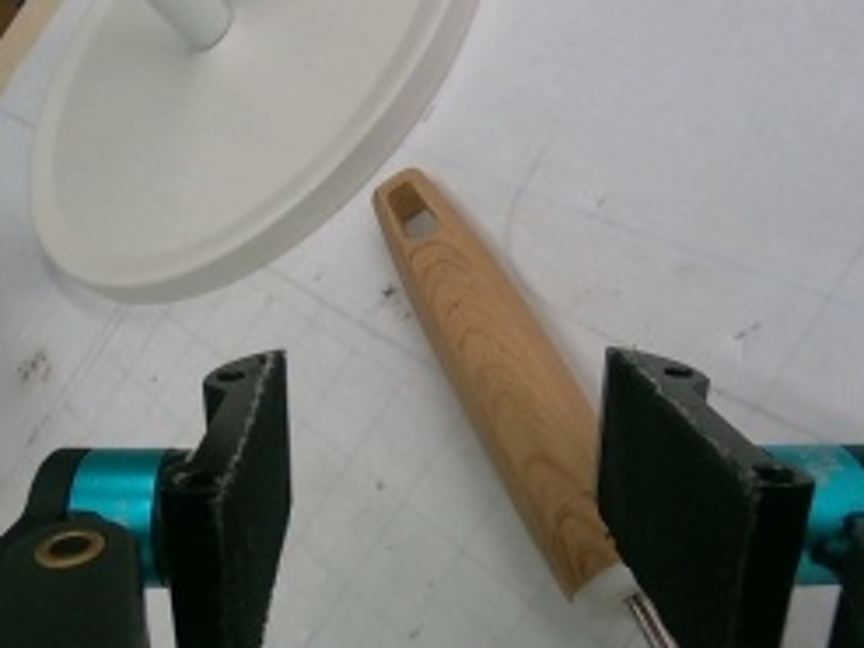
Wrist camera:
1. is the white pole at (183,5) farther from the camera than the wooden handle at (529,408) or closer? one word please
Farther.
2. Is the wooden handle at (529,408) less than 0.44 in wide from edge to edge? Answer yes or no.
No.
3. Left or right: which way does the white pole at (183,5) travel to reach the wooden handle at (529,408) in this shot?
Right.
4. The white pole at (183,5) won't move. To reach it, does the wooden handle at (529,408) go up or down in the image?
Up.
